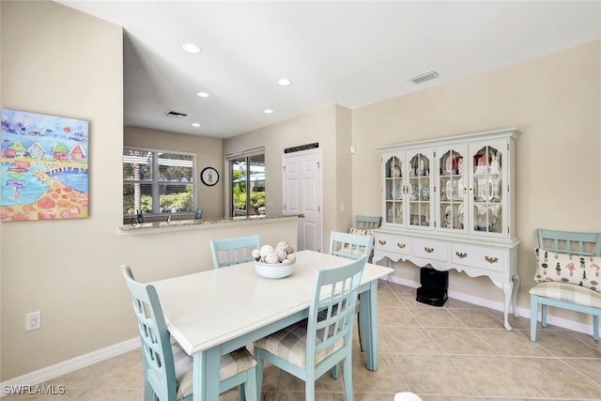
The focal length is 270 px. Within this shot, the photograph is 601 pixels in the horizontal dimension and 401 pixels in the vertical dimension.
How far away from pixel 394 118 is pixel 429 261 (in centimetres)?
200

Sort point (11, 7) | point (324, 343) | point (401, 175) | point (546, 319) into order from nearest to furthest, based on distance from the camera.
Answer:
point (324, 343) < point (11, 7) < point (546, 319) < point (401, 175)

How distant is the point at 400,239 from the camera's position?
330 cm

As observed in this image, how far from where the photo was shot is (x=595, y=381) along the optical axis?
5.98ft

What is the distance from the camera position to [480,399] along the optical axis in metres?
1.68

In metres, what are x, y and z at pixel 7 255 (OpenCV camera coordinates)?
(-1.93, 0.37, 1.76)

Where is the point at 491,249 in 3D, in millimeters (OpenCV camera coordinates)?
(1865, 477, 2604)

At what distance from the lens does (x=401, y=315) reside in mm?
2832

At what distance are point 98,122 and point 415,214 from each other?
3.38 m

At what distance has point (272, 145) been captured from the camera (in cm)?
518

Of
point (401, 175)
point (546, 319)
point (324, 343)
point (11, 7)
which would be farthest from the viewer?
point (401, 175)

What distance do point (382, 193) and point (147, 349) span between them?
10.1ft

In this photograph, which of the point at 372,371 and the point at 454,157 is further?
the point at 454,157

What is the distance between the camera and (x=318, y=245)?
4.30m

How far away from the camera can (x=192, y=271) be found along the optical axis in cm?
257

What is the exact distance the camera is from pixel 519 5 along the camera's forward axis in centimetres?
196

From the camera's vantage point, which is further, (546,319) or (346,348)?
(546,319)

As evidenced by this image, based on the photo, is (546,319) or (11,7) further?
(546,319)

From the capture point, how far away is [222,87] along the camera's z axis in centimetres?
345

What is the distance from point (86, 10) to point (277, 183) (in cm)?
349

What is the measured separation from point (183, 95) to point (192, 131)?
2234mm

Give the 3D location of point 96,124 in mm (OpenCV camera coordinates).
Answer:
(-1588, -591, 2074)

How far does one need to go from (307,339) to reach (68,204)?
1.95 metres
